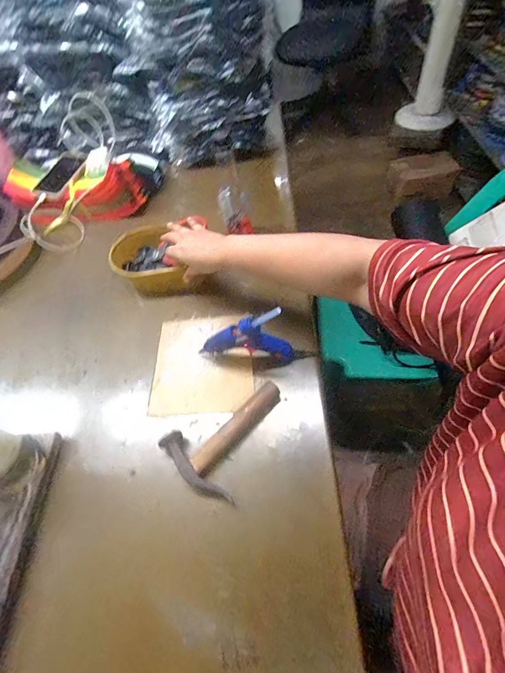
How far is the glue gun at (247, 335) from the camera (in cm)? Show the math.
Edge pixels: (200, 350), (295, 356)
True span ≈ 13.7 cm
Span in pixels = √((295 - 200)² + (356 - 350)²) = 95 px
Focal length ≈ 330 px
Depth = focal length × true span / span in pixels = 330 × 13.7 / 95 = 47.6 cm
